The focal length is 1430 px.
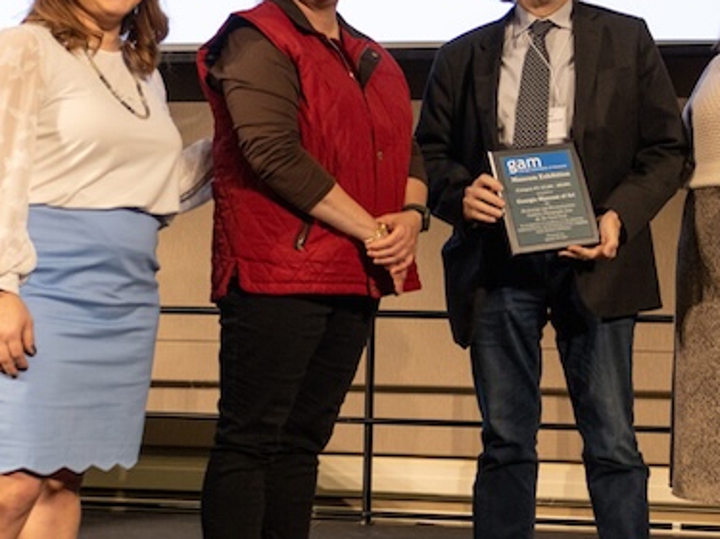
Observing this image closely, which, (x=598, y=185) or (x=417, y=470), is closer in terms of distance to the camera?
(x=598, y=185)

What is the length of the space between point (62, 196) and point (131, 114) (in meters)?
0.18

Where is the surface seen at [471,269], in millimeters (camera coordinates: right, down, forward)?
(213, 0, 2728)

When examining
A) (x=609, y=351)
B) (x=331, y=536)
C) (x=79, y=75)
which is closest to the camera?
(x=79, y=75)

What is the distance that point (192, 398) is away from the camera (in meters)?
4.94

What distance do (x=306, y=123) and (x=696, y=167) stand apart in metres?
0.78

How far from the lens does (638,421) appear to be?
15.4ft

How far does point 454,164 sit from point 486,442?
21.4 inches

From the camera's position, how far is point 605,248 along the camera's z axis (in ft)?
8.37

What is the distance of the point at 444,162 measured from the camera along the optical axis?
2.79 metres

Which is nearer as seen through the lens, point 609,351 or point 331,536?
point 609,351

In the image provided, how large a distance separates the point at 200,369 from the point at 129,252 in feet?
8.97

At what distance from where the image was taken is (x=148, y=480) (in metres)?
4.98

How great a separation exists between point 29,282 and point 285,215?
44cm

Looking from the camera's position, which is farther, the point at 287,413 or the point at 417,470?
the point at 417,470

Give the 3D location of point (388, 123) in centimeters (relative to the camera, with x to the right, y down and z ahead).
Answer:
(5, -25, 249)

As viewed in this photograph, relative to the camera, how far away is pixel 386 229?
2.40m

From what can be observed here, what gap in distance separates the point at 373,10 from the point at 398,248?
7.36 ft

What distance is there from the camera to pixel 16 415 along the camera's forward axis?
6.96ft

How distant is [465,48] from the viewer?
2789 millimetres

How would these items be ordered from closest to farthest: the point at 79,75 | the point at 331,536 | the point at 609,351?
the point at 79,75 < the point at 609,351 < the point at 331,536

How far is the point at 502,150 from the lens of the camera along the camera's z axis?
2621 mm

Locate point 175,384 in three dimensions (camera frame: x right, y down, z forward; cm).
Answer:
(-63, 40, 495)
